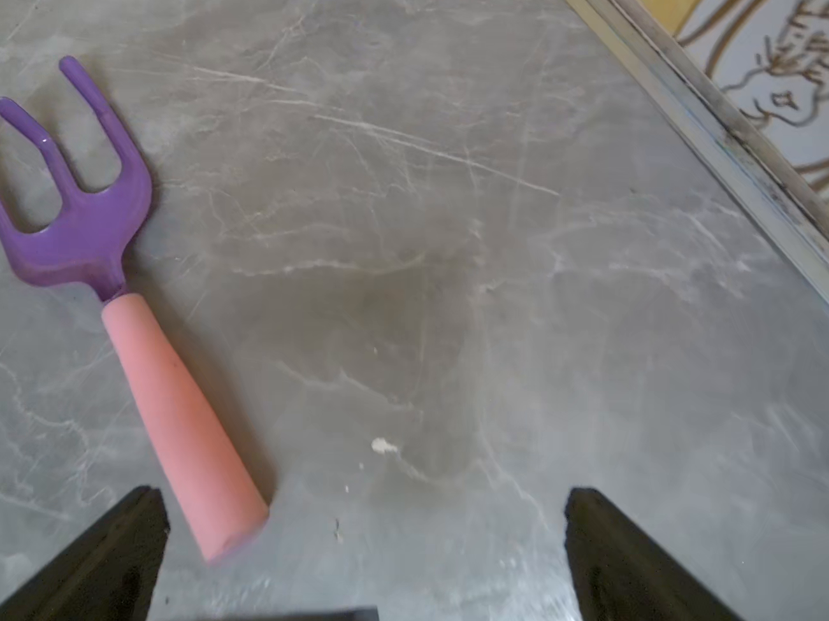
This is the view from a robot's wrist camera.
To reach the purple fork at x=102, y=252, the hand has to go left.
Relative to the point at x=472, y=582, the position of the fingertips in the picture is higher.
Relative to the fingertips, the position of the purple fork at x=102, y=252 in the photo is higher.
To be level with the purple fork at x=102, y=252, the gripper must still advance 0.108 meters.
